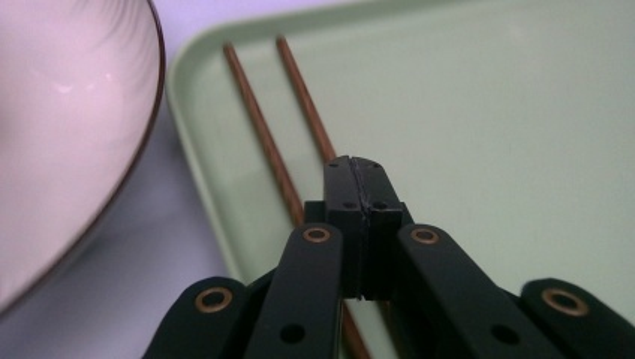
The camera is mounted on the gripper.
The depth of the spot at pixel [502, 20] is 0.187m.
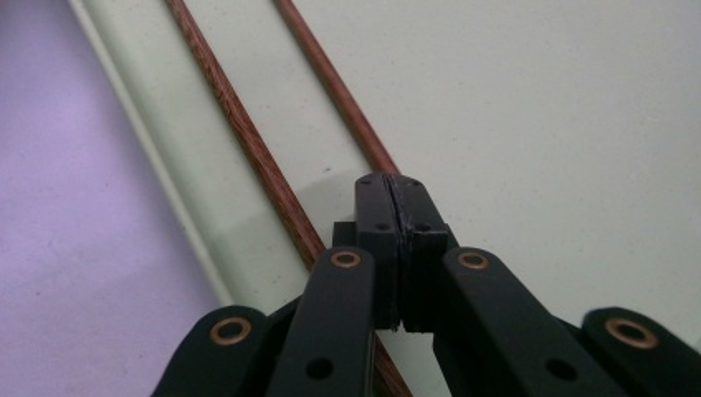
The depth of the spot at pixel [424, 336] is 0.107m.
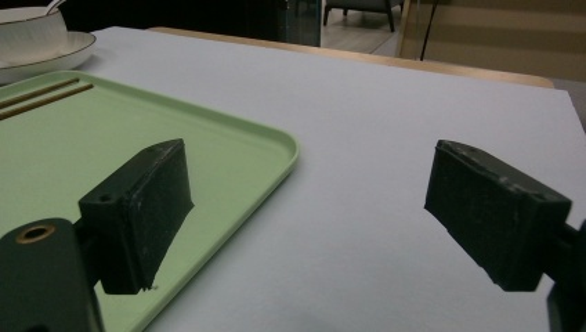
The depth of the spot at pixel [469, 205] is 0.089m.
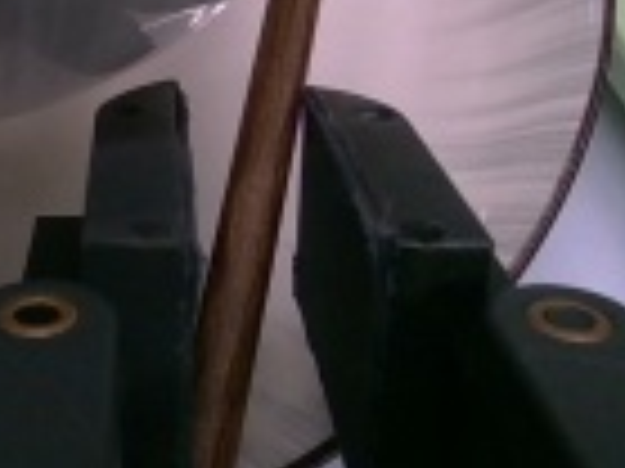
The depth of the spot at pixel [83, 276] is 0.073m.
